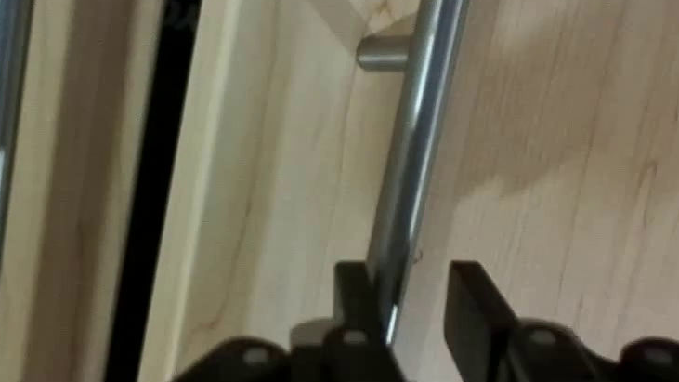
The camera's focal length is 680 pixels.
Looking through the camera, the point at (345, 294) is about 0.152 meters away.
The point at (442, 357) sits 0.230 meters from the camera.
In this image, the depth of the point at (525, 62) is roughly 0.231 meters.
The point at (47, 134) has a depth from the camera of 0.178 meters.
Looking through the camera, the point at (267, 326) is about 0.184 meters away.
